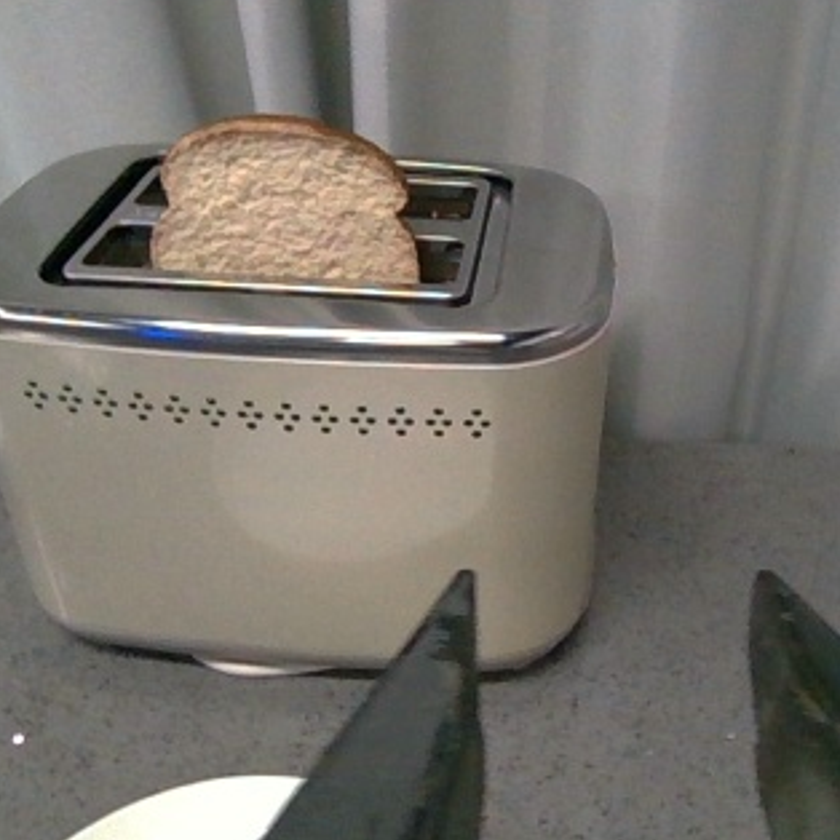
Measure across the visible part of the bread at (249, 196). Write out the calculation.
Real size ≈ 9.1 cm
Endpoints: (166, 194), (404, 202)
Size in pixels = √((404 - 166)² + (202 - 194)²) = 238 px
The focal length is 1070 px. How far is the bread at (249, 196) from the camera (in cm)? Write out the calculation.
Distance from the camera = focal length · real size / size in pixels = 1070 · 9.1 / 238 = 40.9 cm
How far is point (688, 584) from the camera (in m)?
0.519
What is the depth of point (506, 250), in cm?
41.2
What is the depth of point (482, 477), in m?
0.392
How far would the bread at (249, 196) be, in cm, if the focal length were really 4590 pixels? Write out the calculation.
Distance from the camera = focal length · real size / size in pixels = 4590 · 9.1 / 238 = 175.5 cm
